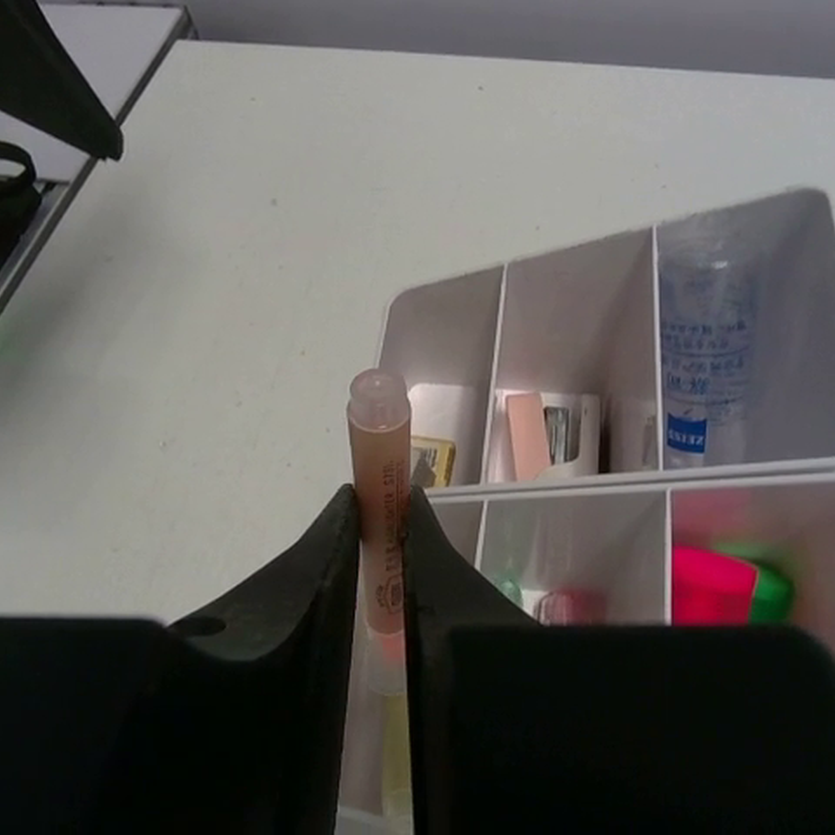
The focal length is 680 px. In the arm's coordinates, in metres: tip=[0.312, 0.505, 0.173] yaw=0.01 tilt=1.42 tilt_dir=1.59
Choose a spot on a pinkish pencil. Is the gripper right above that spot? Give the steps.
Pinkish pencil: pixel (380, 434)
Spot straight below the gripper: (382, 503)
Offset right in the image ≈ 0.003 m
Offset up in the image ≈ -0.002 m
Image right, in the arm's axes = (cos(yaw), sin(yaw)) = (cos(0.01), sin(0.01)) = (1.000, 0.010)
Image up, in the arm's axes = (-sin(yaw), cos(yaw)) = (-0.010, 1.000)
Move = offset right × image right + offset up × image up = 0.003 × (1.000, 0.010) + (-0.002) × (-0.010, 1.000) = (0.003, -0.002) m
Target = tip + move = (0.312, 0.505) + (0.003, -0.002) = (0.315, 0.503) m
Distance to move = √(0.003² + (-0.002)²) = 0.004 m
Lined up (within 0.02 m)? 0.004 < 0.02, so yes
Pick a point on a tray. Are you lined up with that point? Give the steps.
Tray: pixel (828, 460)
Spot straight below the gripper: (382, 503)
Offset right in the image ≈ 0.109 m
Offset up in the image ≈ 0.018 m
Image right, in the arm's axes = (cos(yaw), sin(yaw)) = (cos(0.01), sin(0.01)) = (1.000, 0.010)
Image up, in the arm's axes = (-sin(yaw), cos(yaw)) = (-0.010, 1.000)
Move = offset right × image right + offset up × image up = 0.109 × (1.000, 0.010) + 0.018 × (-0.010, 1.000) = (0.109, 0.019) m
Target = tip + move = (0.312, 0.505) + (0.109, 0.019) = (0.421, 0.524) m
Distance to move = √(0.109² + 0.019²) = 0.111 m
Lined up (within 0.02 m)? 0.111 ≥ 0.02, so no
